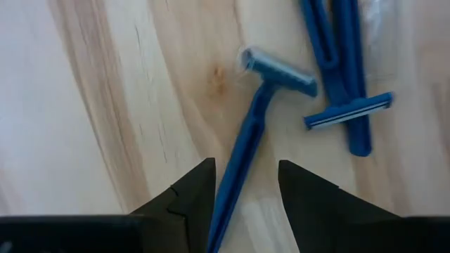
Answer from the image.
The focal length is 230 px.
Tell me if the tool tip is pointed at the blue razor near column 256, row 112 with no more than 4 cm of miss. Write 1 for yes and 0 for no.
1
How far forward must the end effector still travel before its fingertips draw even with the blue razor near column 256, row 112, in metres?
The blue razor near column 256, row 112: 0.017 m.
